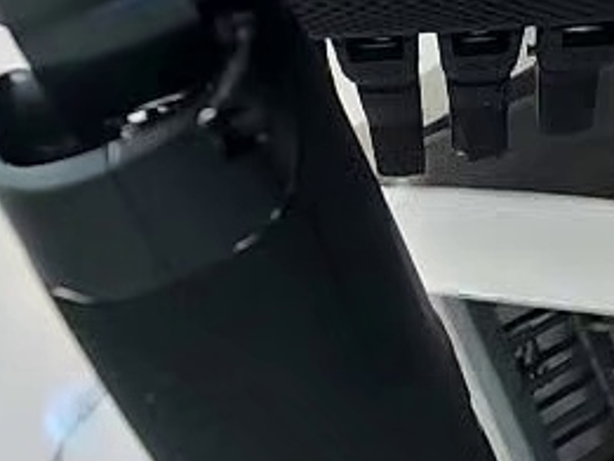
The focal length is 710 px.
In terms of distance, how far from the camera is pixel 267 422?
0.07 meters

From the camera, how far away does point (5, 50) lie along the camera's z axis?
1.748 ft

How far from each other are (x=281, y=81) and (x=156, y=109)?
0.01 metres

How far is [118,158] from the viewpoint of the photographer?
2.13 inches

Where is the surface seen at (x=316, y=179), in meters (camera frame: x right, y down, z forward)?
(0.001, -0.004, 0.060)

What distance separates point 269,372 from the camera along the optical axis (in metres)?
0.06

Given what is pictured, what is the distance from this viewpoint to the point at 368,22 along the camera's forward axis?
3.36 inches

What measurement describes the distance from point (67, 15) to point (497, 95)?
0.374ft

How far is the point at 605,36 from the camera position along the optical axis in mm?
125

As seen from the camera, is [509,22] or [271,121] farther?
[509,22]

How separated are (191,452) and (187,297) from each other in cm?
1.6

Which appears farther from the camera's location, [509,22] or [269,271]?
[509,22]

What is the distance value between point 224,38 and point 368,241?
0.02 m

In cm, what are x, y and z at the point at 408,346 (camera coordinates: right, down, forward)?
(0.9, 1.1, 6.6)

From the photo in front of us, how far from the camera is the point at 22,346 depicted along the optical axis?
1.735 feet

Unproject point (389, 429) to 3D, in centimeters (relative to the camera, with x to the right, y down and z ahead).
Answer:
(0.8, 1.9, 6.7)

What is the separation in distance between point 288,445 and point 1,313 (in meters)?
0.51

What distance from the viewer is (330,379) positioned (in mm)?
64

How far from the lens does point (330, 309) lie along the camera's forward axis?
0.06m

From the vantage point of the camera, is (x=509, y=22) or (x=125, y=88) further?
(x=509, y=22)

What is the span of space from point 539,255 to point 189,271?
15.8 centimetres
